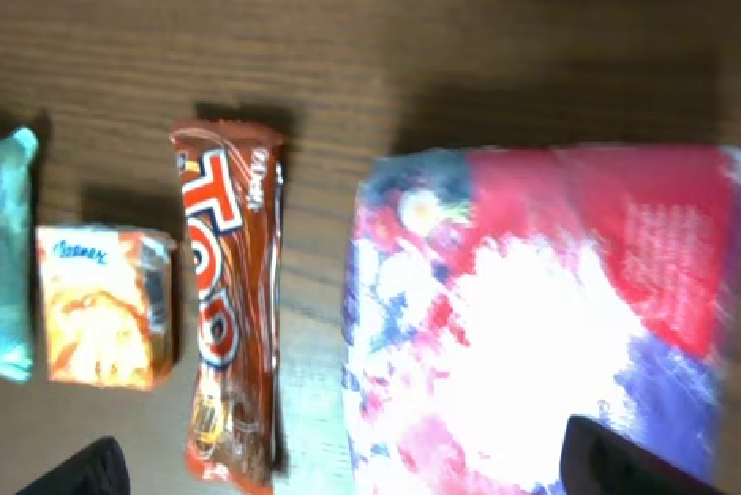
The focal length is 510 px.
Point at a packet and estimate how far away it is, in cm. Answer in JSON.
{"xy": [226, 151], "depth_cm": 20.2}
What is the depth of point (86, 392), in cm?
27.1
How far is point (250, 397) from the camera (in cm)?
23.3
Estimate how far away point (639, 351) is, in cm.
15.6
